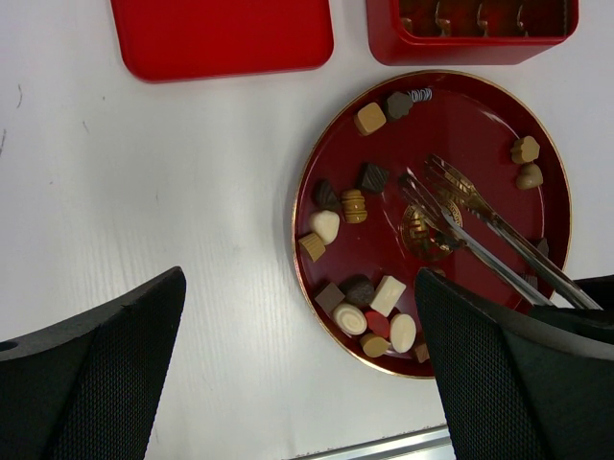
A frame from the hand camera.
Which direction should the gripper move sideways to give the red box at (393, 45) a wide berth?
left
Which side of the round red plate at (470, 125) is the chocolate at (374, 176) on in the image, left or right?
left
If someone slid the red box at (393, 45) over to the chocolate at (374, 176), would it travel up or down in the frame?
down
